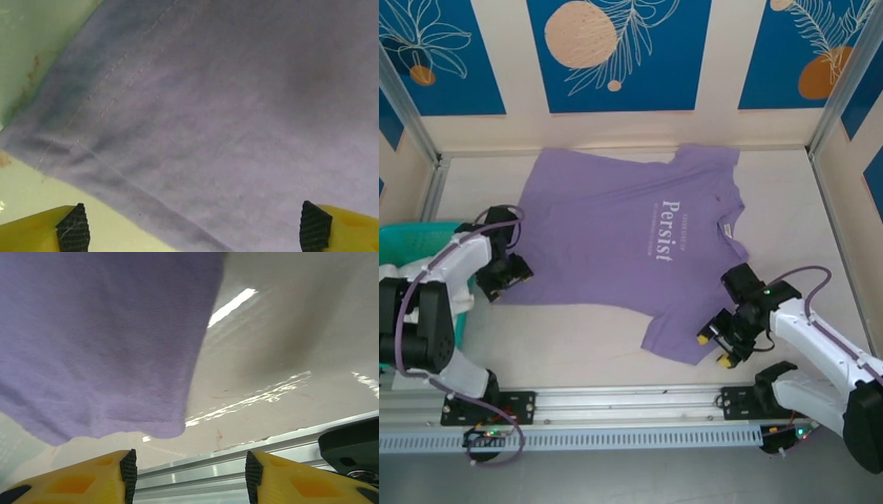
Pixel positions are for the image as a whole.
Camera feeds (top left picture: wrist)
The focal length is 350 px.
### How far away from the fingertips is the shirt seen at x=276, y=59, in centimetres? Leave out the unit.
5.3

